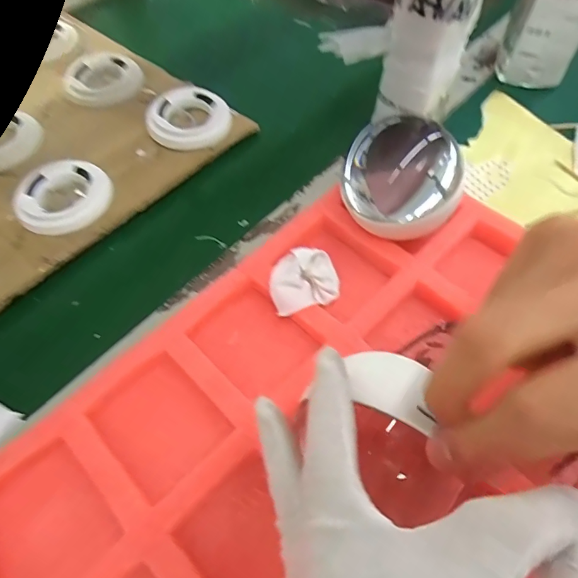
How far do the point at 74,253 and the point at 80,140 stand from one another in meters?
0.122

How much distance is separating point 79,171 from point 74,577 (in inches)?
11.16

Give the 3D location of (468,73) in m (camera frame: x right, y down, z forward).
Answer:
(0.177, -0.213, 0.438)

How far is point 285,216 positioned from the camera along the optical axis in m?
0.347

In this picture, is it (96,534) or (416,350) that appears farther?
(416,350)

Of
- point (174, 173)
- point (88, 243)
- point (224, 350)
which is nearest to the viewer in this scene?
point (224, 350)

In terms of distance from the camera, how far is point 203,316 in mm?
273

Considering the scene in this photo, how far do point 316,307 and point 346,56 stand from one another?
0.704 ft

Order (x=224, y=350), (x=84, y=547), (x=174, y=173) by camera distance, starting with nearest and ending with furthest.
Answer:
(x=84, y=547) → (x=224, y=350) → (x=174, y=173)

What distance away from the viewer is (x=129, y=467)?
227 millimetres

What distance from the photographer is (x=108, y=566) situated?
0.201 metres

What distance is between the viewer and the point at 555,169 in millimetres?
364

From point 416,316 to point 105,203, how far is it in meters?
0.250

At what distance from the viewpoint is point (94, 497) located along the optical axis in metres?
0.219

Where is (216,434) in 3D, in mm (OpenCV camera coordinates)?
(-39, 78, 237)

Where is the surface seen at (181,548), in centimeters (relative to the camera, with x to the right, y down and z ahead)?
(-5.0, 12.1, 20.6)

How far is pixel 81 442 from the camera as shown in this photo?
235 millimetres

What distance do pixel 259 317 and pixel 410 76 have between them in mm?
226

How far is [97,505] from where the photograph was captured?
21.6cm

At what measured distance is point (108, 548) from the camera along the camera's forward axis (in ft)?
0.673

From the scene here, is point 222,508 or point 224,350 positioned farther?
point 224,350

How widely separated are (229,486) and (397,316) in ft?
0.461
